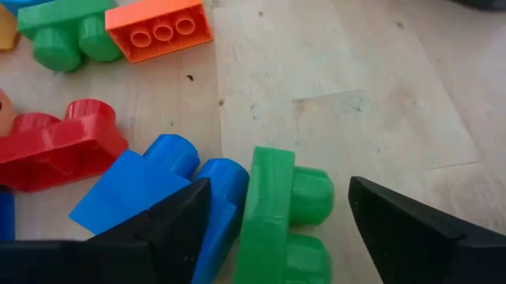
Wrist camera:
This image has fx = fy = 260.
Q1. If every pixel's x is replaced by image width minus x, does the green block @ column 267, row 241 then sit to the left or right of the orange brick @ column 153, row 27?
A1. Left.

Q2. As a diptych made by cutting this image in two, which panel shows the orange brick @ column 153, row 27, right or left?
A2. Left.

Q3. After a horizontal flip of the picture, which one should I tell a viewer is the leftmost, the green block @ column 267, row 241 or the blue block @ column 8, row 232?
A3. The green block.

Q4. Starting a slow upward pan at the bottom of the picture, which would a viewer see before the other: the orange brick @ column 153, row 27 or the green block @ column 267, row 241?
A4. The green block.

